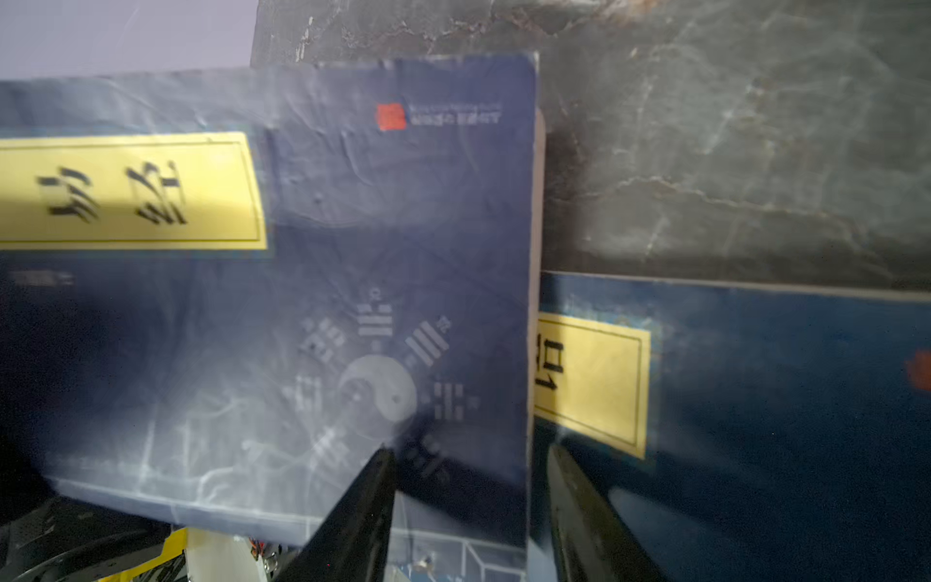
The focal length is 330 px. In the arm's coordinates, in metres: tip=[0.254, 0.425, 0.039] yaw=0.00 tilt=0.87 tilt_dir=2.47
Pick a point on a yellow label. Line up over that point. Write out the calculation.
Yellow label: pixel (114, 190)
Spot straight below the gripper: (467, 466)
Offset right in the picture ≈ -0.075 m
Offset up in the picture ≈ 0.076 m
Picture right, in the arm's axes = (cos(yaw), sin(yaw)) = (cos(0.00), sin(0.00)) = (1.000, 0.000)
Picture up, in the arm's axes = (-sin(yaw), cos(yaw)) = (0.000, 1.000)
Move = offset right × picture right + offset up × picture up = -0.075 × (1.000, 0.000) + 0.076 × (0.000, 1.000) = (-0.075, 0.076) m
New position = tip + move = (0.254, 0.425) + (-0.075, 0.076) = (0.179, 0.501) m
Length of the move = √((-0.075)² + 0.076²) = 0.107 m
Already lined up (within 0.02 m)? 0.107 ≥ 0.02, so no
